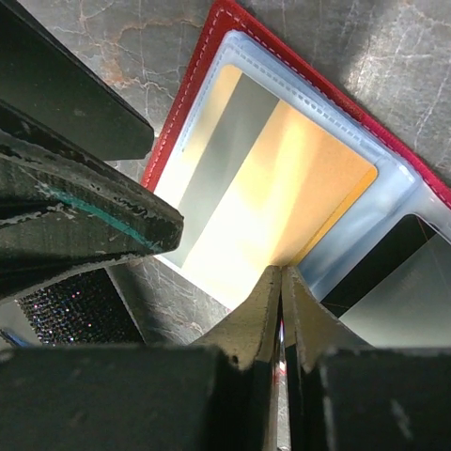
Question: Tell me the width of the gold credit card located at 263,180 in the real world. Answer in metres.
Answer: Close to 0.055 m.

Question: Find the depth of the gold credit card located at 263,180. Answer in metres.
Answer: That's 0.132 m.

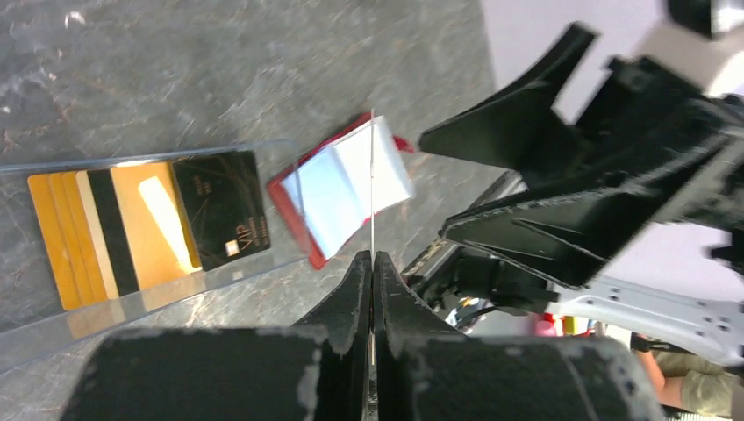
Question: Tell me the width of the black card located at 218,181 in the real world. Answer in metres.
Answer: Close to 0.060 m.

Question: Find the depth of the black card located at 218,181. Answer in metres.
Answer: That's 0.293 m.

